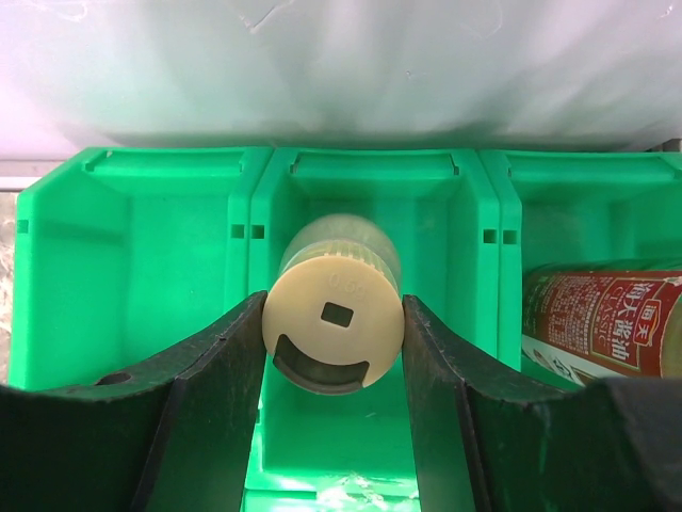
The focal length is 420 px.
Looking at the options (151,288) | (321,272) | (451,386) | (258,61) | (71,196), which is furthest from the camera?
(151,288)

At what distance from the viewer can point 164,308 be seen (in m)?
0.28

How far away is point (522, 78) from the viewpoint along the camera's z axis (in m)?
0.19

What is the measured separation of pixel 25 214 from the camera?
0.697ft

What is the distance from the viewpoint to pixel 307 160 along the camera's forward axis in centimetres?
24.6

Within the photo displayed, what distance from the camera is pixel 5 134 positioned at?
0.856 feet

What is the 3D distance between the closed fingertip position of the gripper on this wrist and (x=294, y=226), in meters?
0.11

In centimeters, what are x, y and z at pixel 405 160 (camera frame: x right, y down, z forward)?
(3.3, -5.4, 24.3)

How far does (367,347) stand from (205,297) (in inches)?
7.02

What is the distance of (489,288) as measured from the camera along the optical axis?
0.651ft

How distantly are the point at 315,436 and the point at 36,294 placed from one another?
0.17m

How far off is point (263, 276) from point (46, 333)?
12.4 cm

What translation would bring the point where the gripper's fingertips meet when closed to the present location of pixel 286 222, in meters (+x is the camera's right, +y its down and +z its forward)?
(-0.030, -0.036, 0.085)

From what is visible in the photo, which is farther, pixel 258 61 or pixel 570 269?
pixel 570 269

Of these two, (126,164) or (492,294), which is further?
(126,164)

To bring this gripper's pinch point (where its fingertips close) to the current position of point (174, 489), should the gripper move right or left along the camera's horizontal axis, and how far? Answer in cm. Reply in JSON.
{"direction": "left", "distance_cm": 2.5}

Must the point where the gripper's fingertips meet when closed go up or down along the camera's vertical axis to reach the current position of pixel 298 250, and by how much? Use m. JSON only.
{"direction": "up", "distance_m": 0.020}

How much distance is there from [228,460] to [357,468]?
0.397 feet

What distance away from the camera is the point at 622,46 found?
0.16 metres

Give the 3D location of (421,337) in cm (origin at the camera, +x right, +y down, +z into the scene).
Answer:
(1.8, 2.0, 10.2)

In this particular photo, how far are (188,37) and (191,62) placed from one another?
1.8 centimetres

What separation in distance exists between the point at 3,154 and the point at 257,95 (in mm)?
221

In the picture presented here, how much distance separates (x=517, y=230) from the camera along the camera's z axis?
0.20m

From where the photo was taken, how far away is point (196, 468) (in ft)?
0.25

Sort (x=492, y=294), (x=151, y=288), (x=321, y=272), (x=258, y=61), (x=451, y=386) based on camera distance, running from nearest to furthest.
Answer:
(x=451, y=386), (x=321, y=272), (x=258, y=61), (x=492, y=294), (x=151, y=288)

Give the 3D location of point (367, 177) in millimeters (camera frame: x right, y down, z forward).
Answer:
(10, -44, 241)

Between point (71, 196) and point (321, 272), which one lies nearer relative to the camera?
point (321, 272)
